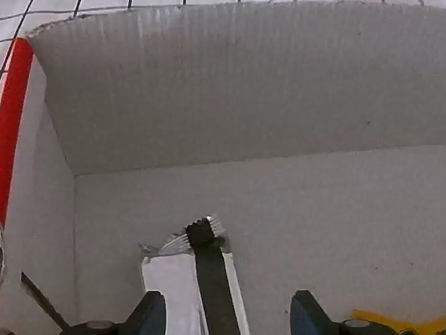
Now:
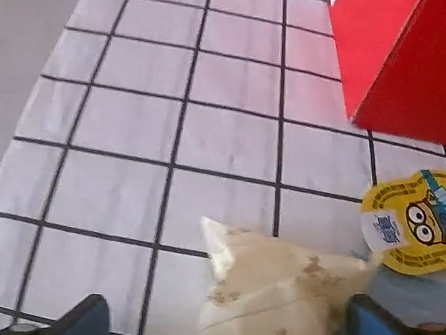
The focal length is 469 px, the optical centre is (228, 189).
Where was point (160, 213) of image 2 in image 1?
out of view
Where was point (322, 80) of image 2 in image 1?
out of view
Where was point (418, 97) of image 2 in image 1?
out of view
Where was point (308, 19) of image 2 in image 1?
out of view
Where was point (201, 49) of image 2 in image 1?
out of view
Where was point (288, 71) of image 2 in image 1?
out of view
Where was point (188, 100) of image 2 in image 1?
out of view
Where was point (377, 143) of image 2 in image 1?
out of view
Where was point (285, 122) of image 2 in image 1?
out of view
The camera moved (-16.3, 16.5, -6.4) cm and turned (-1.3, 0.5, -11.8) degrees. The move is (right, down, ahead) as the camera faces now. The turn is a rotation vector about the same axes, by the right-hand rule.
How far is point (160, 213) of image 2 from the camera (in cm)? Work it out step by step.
In image 1: out of view, so can't triangulate
Depth ≈ 18.6 cm
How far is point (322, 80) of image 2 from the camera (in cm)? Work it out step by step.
In image 1: out of view, so can't triangulate
Depth ≈ 24.2 cm
